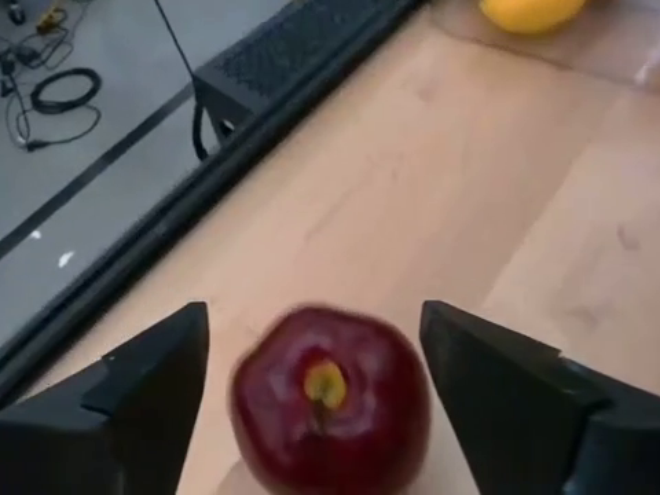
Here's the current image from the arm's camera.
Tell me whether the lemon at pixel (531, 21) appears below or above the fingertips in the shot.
Above.
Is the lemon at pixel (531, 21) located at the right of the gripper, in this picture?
Yes.
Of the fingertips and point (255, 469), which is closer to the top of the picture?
The fingertips.
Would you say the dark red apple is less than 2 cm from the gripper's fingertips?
No.
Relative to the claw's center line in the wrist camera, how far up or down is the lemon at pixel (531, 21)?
Up by 10.0 cm.
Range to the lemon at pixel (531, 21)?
29.7 cm.
